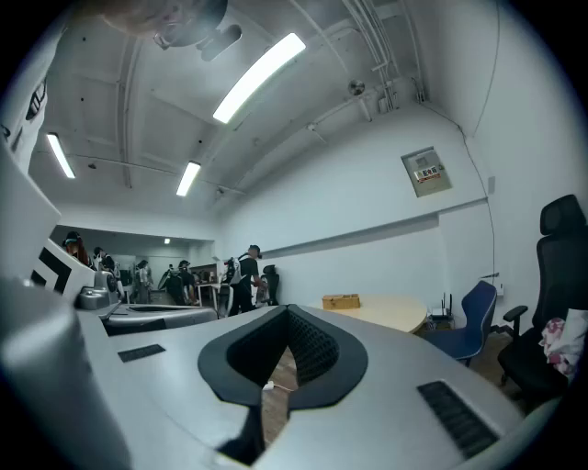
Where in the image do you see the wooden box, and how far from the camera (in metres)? column 342, row 300, 1.0 meters
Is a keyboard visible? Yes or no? no
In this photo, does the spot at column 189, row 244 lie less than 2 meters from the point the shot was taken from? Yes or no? no
